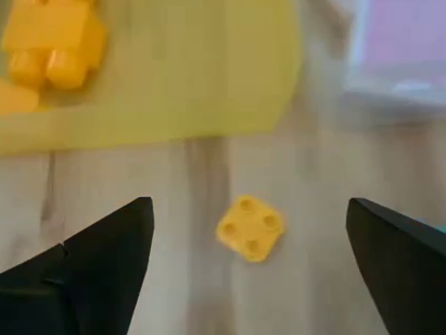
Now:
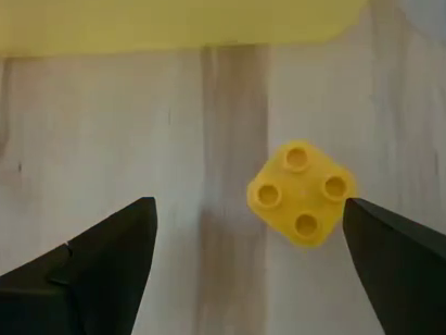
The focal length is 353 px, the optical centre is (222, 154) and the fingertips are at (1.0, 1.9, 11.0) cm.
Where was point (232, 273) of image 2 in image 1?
[210, 285]
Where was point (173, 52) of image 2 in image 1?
[165, 142]
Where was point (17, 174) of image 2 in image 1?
[61, 230]
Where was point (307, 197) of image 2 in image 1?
[253, 229]
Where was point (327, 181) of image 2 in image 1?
[264, 218]
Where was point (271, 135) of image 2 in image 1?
[232, 193]
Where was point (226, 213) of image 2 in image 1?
[204, 245]
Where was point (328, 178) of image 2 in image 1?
[265, 217]
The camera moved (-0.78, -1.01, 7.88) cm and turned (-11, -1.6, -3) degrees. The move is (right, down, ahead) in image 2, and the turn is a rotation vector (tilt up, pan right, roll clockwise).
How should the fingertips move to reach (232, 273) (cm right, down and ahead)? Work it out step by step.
Same point in image 1: (210, 285)
Lens distortion: small
With the camera's turn undone = (210, 285) rotated by (11, 1.6, 3) degrees = (215, 212)
Parallax in y = 212 − 273 = -61 px
Pixels from centre = 212 − 154 = 58 px
Depth = (focal length × move down − pixels from centre × move ahead) / parallax = (353 × (-1.01) − 58 × 7.88) / (-61) = (-356.53 − 457.04) / (-61) = -813.57 / (-61) = 13.3 cm
Right of the camera = (x − centre x) × depth / focal length = (232 − 222) × 13.3 / 353 = 0.4 cm
Down from the camera = (y − centre y) × depth / focal length = (273 − 154) × 13.3 / 353 = 4.5 cm
Offset = (right, down, depth) − fingertips = (0.4, 4.5, 13.3) − (1.0, 1.9, 11.0) = (-0.6, 2.6, 2.3) cm
Between the fingers? no
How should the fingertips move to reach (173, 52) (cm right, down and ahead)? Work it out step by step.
Same point in image 1: (165, 142)
Lens distortion: small
With the camera's turn undone = (165, 142) rotated by (11, 1.6, 3) degrees = (176, 70)
Parallax in y = 70 − 52 = 18 px
Pixels from centre = 70 − 154 = -84 px
Depth = (focal length × move down − pixels from centre × move ahead) / parallax = (353 × (-1.01) − (-84) × 7.88) / 18 = (-356.53 − (-661.92)) / 18 = 305.39 / 18 = 17.0 cm
Right of the camera = (x − centre x) × depth / focal length = (173 − 222) × 17.0 / 353 = -2.4 cm
Down from the camera = (y − centre y) × depth / focal length = (52 − 154) × 17.0 / 353 = -4.9 cm
Offset = (right, down, depth) − fingertips = (-2.4, -4.9, 17.0) − (1.0, 1.9, 11.0) = (-3.4, -6.8, 6.0) cm
Between the fingers? no
